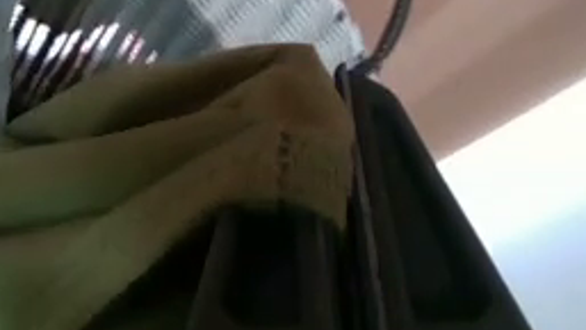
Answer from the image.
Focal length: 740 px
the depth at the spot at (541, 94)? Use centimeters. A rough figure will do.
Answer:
around 89 centimeters
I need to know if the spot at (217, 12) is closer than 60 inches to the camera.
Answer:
yes
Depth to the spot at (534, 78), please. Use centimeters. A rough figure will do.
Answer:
around 86 centimeters
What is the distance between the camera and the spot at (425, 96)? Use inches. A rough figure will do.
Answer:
around 36 inches
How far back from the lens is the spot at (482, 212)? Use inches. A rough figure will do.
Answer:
around 38 inches
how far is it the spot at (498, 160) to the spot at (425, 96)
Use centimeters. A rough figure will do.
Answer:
around 13 centimeters
